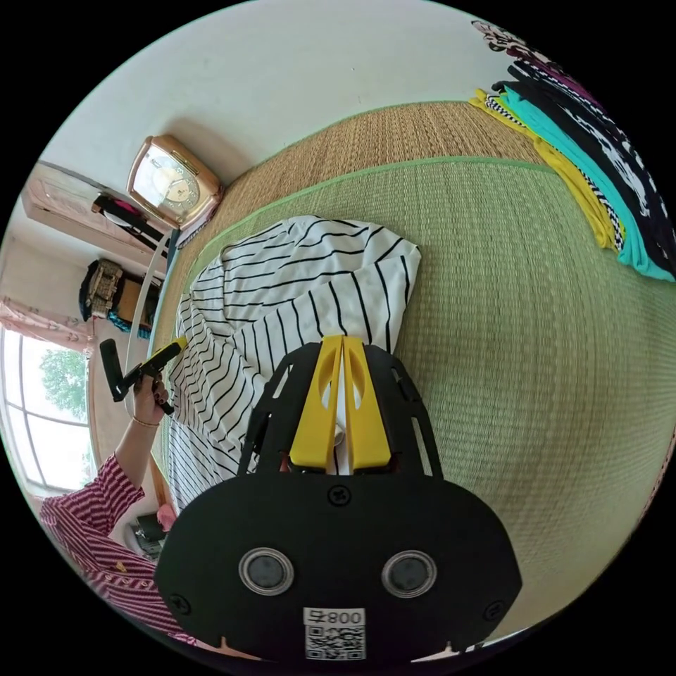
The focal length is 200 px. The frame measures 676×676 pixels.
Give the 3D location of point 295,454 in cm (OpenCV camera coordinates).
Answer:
(-1.4, 3.8, 6.1)

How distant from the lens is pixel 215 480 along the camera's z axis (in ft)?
0.772

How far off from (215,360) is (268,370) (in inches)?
4.67

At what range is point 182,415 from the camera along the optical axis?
307 mm

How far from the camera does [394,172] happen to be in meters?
0.180

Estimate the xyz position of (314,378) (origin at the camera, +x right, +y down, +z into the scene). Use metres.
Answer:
(-0.010, 0.016, 0.090)

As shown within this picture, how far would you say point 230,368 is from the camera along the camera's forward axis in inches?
9.68

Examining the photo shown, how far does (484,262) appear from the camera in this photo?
0.423 feet

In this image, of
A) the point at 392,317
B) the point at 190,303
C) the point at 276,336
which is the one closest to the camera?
the point at 392,317

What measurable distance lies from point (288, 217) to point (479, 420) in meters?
0.329

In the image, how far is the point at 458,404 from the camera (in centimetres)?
12.5

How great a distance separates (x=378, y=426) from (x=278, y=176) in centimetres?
45.5

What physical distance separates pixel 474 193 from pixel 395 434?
9.06 inches

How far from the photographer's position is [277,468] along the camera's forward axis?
0.055 m

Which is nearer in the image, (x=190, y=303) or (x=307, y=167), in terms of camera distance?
(x=307, y=167)

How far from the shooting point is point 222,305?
0.288m

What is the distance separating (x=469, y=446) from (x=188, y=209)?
3.164 ft

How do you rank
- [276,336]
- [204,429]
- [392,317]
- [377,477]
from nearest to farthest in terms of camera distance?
1. [377,477]
2. [392,317]
3. [276,336]
4. [204,429]

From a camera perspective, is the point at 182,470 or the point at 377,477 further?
the point at 182,470

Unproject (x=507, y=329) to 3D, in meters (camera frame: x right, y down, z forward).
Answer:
(0.130, -0.011, 0.115)

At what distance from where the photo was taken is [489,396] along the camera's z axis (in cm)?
11.5

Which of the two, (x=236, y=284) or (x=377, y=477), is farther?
(x=236, y=284)
